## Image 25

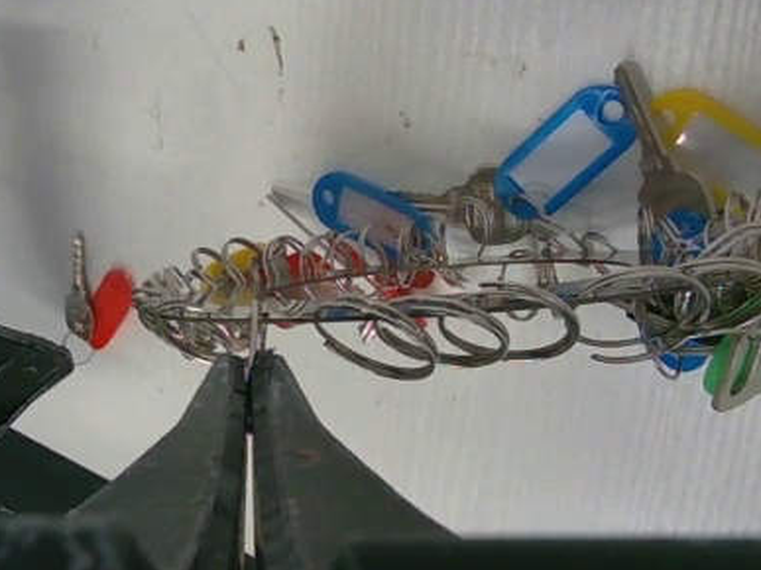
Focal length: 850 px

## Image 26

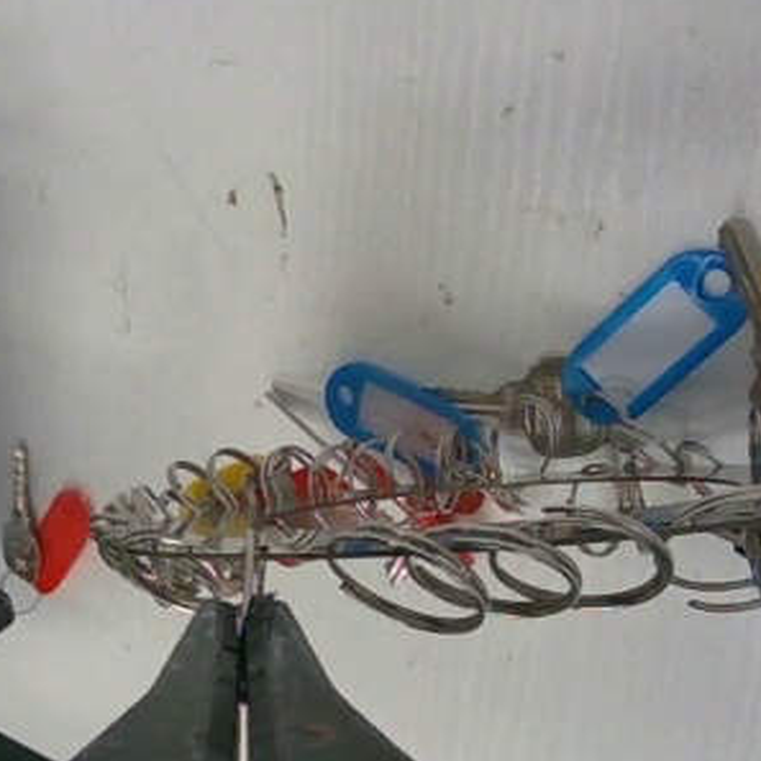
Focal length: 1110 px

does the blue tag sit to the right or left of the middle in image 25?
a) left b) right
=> b
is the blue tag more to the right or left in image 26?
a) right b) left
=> a
